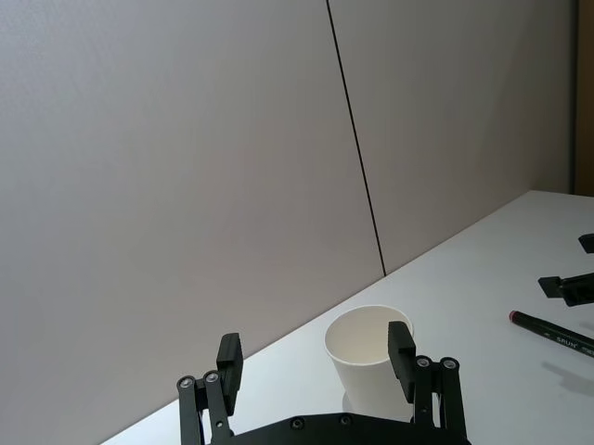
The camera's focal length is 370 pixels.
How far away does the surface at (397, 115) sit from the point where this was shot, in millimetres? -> 582 millimetres.
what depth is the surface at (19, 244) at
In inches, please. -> 14.8 inches.
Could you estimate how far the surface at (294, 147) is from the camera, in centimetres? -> 50.8 centimetres.
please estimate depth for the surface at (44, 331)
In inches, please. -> 15.8 inches.
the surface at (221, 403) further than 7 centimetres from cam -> Yes.
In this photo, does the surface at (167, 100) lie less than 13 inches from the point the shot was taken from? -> No.
